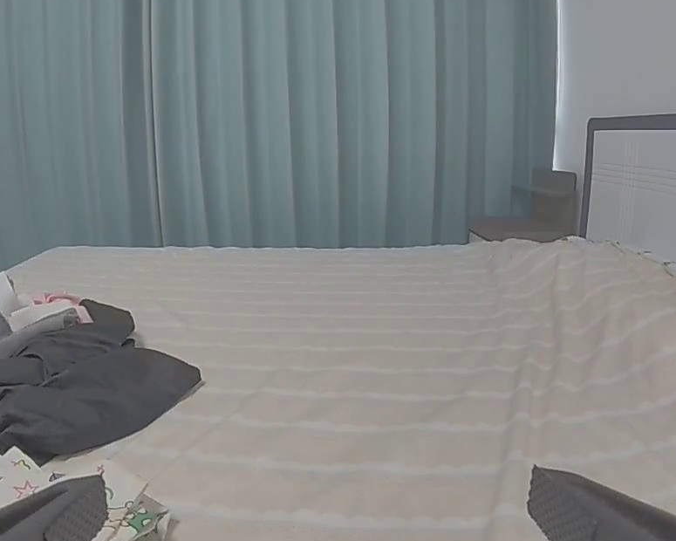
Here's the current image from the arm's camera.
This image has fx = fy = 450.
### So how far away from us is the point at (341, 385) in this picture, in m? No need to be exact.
0.66 m

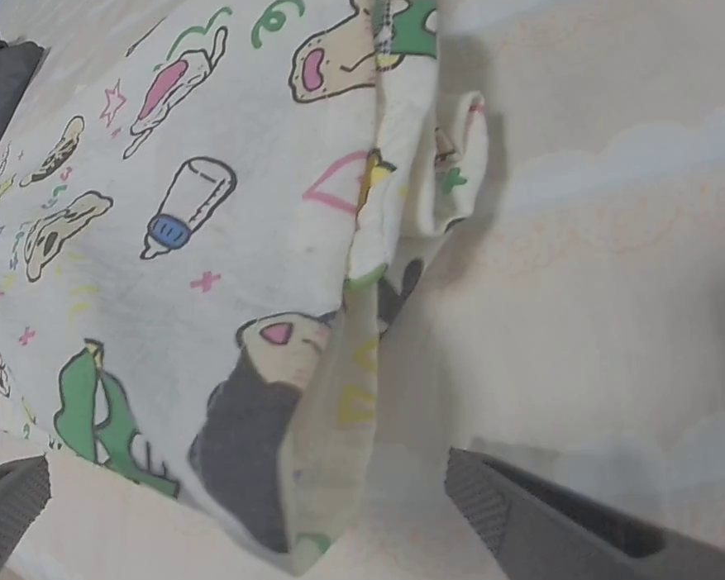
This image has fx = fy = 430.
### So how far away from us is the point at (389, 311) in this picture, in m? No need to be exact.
0.12 m

